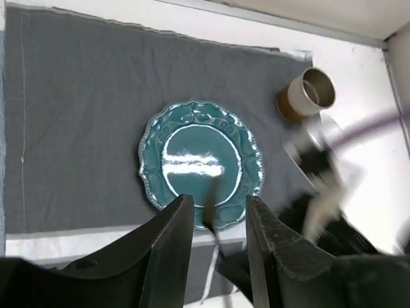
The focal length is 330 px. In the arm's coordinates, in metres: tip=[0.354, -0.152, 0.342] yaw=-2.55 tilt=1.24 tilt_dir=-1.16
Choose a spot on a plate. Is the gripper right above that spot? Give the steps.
Plate: at (202, 164)
Going straight down, the gripper lands at: (109, 247)
Gap right in the image ≈ 0.126 m
Gap up in the image ≈ 0.129 m
Image right, in the arm's axes = (cos(yaw), sin(yaw)) = (cos(-2.55), sin(-2.55)) = (-0.830, -0.558)
Image up, in the arm's axes = (-sin(yaw), cos(yaw)) = (0.558, -0.830)
Move = gap right · image right + gap up · image up = 0.126 · (-0.830, -0.558) + 0.129 · (0.558, -0.830) = (-0.033, -0.177) m
Target = tip + move = (0.354, -0.152) + (-0.033, -0.177) = (0.321, -0.329) m
Length of the move = √((-0.033)² + (-0.177)²) = 0.180 m
Lined up (within 0.02 m)? 0.180 ≥ 0.02, so no
